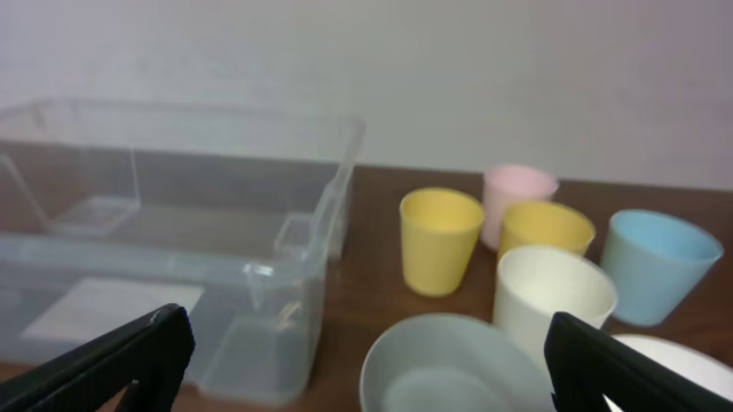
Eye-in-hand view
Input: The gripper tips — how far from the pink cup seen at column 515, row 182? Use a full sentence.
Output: The distance separating the pink cup seen at column 515, row 182 from the fingertips is 38.1 cm.
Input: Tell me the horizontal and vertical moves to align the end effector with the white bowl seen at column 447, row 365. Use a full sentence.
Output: Before approaching the white bowl seen at column 447, row 365, the arm must first move 6.3 cm right and 15.8 cm down.
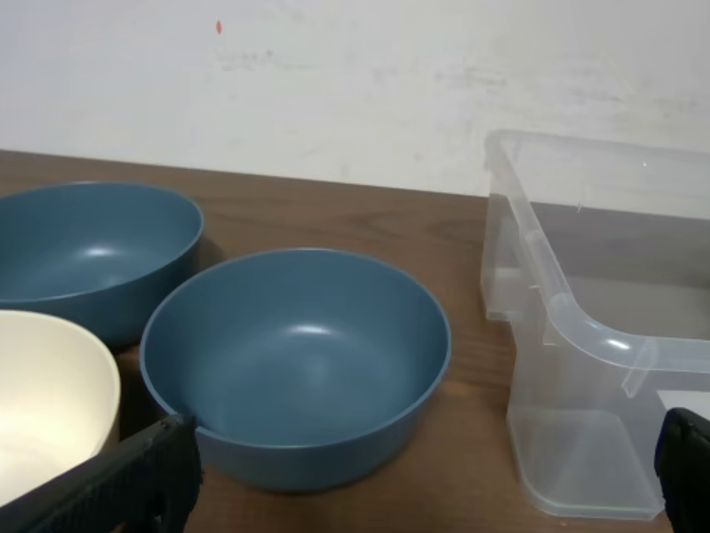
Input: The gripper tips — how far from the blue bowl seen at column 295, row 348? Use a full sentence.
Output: The distance separating the blue bowl seen at column 295, row 348 from the fingertips is 26.4 cm.
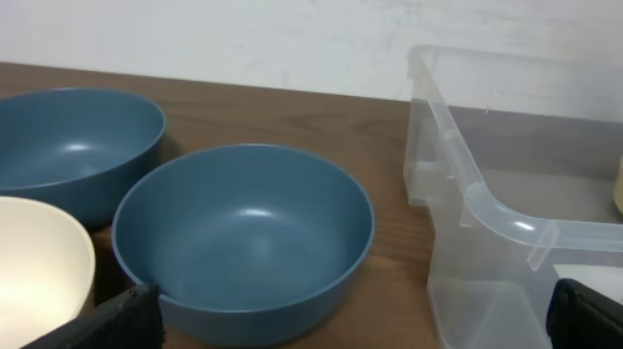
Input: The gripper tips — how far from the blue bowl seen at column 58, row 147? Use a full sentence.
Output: The distance separating the blue bowl seen at column 58, row 147 from the fingertips is 41.5 cm.
